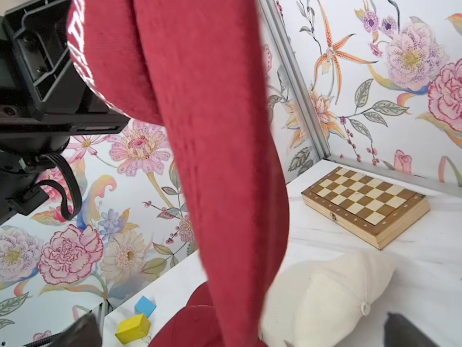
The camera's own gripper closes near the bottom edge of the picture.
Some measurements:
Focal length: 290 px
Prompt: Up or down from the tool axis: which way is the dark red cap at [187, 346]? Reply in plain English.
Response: In the gripper's frame, the vertical direction toward the dark red cap at [187, 346] is down.

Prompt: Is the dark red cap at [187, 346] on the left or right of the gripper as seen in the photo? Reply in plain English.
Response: The side of the gripper that the dark red cap at [187, 346] is on is the left.

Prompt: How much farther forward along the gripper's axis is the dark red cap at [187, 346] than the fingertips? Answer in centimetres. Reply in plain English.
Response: The gripper's remaining advance to be level with the dark red cap at [187, 346] is 19.2 centimetres.

